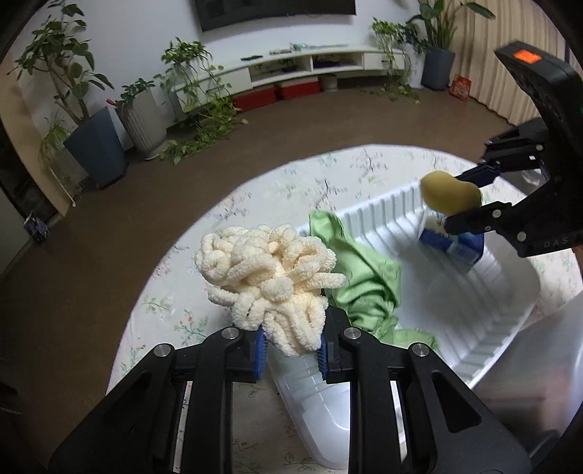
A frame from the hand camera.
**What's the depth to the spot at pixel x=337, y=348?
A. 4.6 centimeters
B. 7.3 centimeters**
B.

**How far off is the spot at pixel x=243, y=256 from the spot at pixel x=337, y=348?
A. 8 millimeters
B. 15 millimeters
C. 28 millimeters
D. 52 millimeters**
D.

